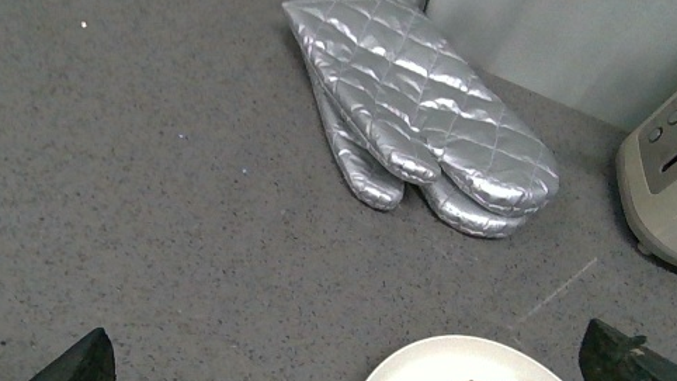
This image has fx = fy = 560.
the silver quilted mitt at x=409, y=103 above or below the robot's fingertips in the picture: above
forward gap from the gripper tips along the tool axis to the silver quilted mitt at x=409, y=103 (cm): 39.5
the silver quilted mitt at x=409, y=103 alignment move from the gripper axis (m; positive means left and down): -0.094, 0.070
